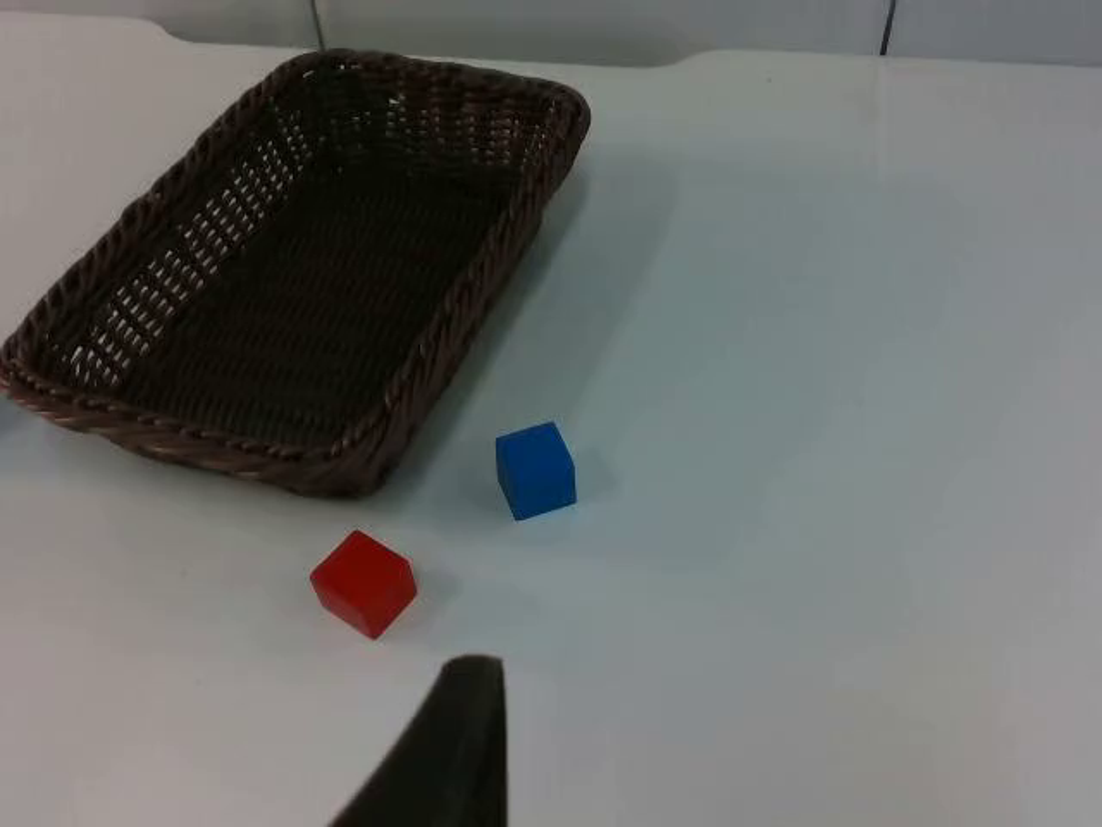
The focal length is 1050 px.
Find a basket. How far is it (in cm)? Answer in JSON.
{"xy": [278, 310], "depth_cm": 56.3}
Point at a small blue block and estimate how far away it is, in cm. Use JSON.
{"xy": [534, 457], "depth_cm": 46.6}
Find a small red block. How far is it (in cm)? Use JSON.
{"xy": [365, 584], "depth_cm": 43.0}
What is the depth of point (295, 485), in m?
0.454
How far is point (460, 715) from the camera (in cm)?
9.8
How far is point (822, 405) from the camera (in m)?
0.518
